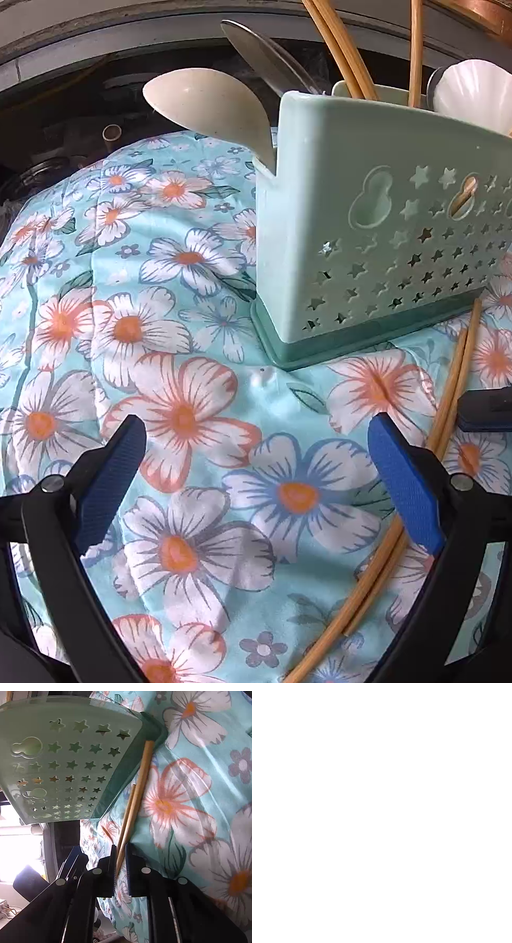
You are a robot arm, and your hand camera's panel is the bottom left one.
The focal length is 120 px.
> Tell me the distance between the camera and the point at x=190, y=808.
a: 0.7 cm
b: 3.0 cm
c: 1.4 cm
d: 6.5 cm
d
> Looking at this photo, what's the depth of the holder near x=59, y=758?
a: 7.5 cm
b: 14.0 cm
c: 26.0 cm
d: 4.0 cm
a
> For the log: distance between the chopsticks near x=137, y=799 and the point at x=78, y=740?
a: 6.8 cm
b: 13.2 cm
a
> What is the distance between the camera and the chopsticks near x=137, y=799?
a: 21.6 cm
b: 10.2 cm
c: 45.6 cm
d: 96.3 cm
b
